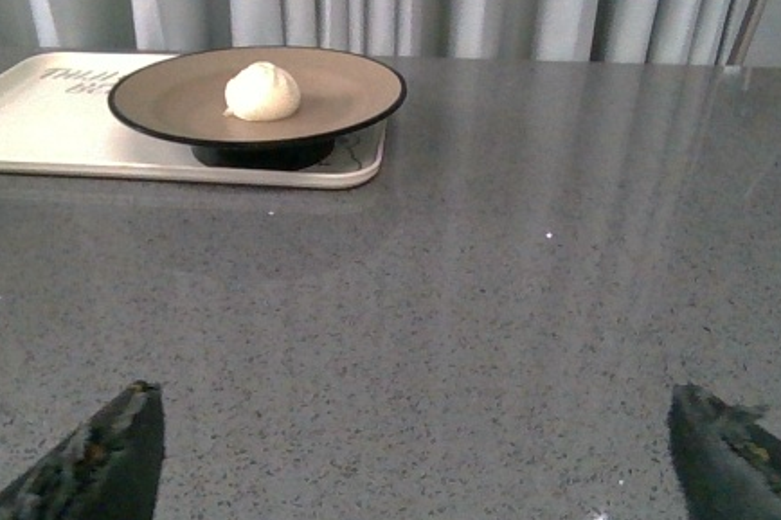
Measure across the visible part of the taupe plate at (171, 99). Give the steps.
Physical size: about 21.9 cm
Edge pixels: (108, 98), (403, 98)
Apparent size = 403 - 108 = 295 px
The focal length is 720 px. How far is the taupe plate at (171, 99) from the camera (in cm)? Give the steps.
Distance from the camera = focal length * physical size / apparent size = 720 * 21.9 / 295 = 53.5 cm
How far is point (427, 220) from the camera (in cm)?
47.5
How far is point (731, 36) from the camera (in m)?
0.772
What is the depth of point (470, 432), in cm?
31.2
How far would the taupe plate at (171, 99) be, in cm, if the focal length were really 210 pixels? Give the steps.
Distance from the camera = focal length * physical size / apparent size = 210 * 21.9 / 295 = 15.6 cm
